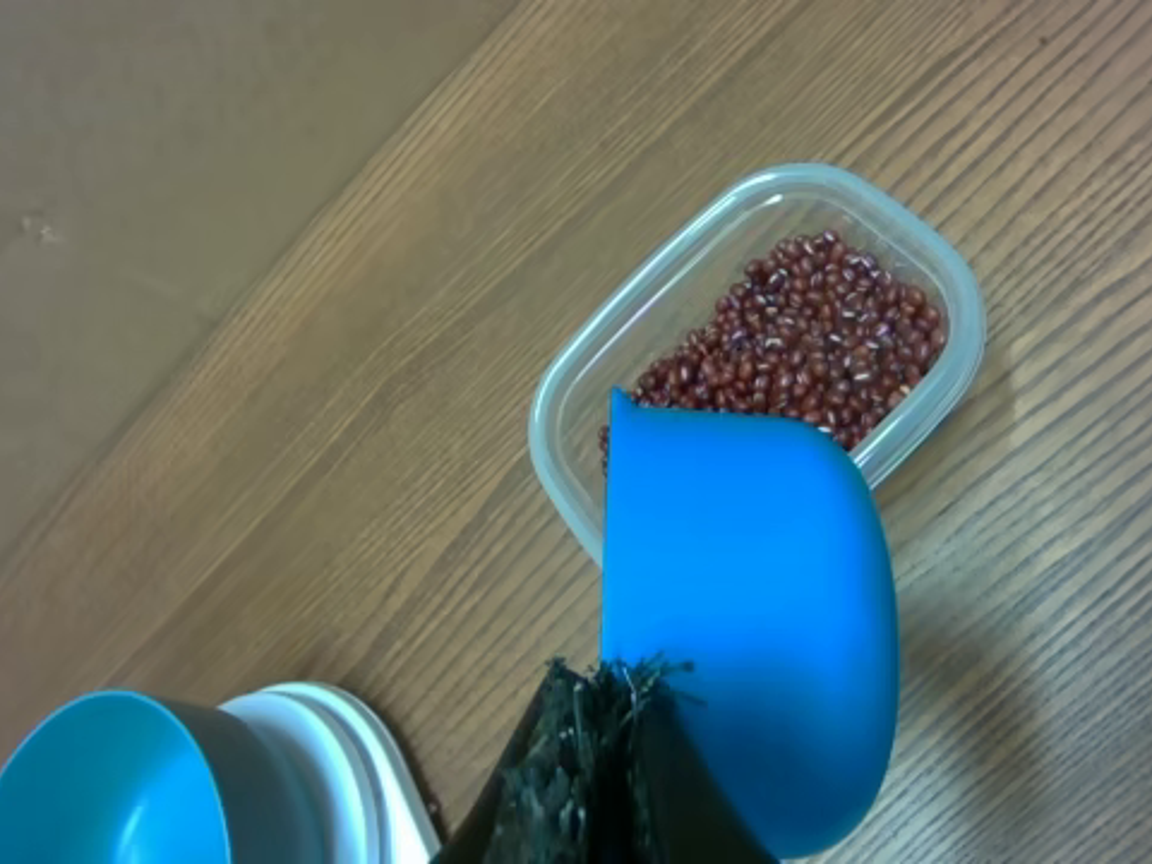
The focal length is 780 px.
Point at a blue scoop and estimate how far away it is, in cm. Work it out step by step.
Pixel: (745, 543)
Edge pixels: (603, 624), (896, 624)
Size in pixels = 896 - 603 = 293 px
Real size ≈ 4.3 cm
Distance = focal length · real size / size in pixels = 780 · 4.3 / 293 = 11.4 cm
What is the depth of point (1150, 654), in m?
0.254
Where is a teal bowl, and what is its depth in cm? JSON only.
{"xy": [142, 781], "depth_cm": 36.0}
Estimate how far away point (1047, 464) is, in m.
0.283
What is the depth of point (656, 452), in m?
0.126
